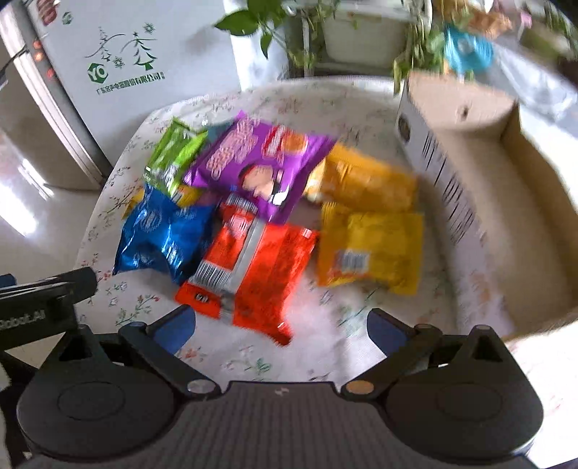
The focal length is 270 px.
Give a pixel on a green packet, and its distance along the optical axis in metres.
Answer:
(173, 155), 0.245 metres

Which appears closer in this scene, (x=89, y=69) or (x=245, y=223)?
(x=245, y=223)

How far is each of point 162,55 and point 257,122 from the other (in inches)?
12.50

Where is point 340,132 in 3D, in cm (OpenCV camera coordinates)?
(7.9, -15.0, 32.5)

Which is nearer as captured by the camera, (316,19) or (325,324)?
(325,324)

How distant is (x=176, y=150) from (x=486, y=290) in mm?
297

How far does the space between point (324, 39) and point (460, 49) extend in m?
0.35

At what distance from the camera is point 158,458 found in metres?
0.03

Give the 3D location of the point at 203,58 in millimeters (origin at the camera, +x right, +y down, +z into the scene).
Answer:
(-130, -314, 355)

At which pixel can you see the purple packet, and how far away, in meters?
(260, 162), 0.213 meters

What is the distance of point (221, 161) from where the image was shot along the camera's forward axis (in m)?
0.22

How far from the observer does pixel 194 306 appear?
0.667 ft

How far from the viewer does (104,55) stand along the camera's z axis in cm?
34.7

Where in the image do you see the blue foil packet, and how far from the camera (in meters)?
[163,231], 0.192 meters

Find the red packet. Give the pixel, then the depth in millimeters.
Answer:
(249, 267), 201 millimeters

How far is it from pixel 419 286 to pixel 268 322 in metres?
0.13

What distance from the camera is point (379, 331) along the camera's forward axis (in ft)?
0.36

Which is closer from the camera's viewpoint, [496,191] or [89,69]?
[496,191]

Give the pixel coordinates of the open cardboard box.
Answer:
[506,180]

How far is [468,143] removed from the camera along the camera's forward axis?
290mm

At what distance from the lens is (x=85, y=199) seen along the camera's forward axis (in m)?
0.71

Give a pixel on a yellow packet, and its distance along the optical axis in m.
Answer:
(372, 245), 0.205 m

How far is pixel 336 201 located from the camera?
0.788 ft
